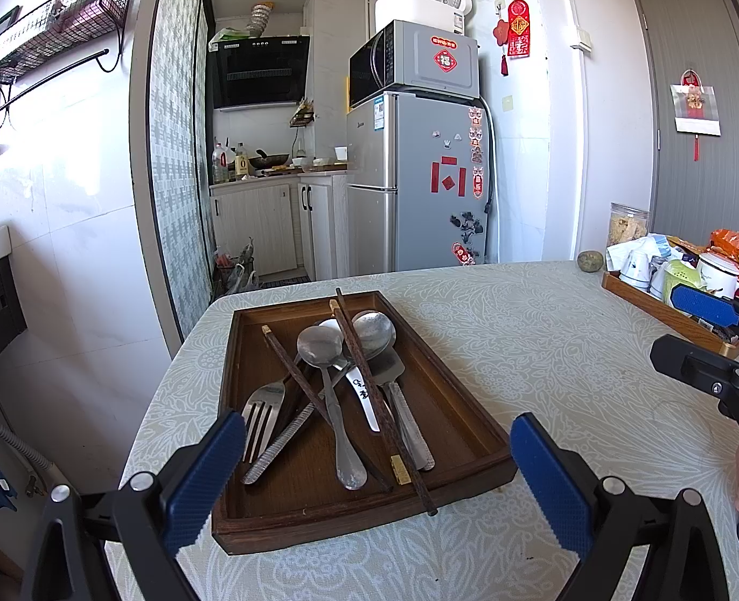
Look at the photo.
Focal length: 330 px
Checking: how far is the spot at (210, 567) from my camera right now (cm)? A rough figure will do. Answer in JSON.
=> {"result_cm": 12}
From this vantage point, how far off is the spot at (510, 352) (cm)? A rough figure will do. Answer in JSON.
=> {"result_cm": 32}
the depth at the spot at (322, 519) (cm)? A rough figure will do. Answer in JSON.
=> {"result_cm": 13}
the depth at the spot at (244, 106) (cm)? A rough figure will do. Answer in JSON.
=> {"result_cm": 211}
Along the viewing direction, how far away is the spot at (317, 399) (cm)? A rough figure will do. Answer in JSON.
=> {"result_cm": 23}
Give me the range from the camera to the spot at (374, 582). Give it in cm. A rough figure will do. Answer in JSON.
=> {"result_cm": 12}
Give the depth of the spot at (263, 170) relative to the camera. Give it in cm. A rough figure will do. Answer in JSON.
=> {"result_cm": 210}
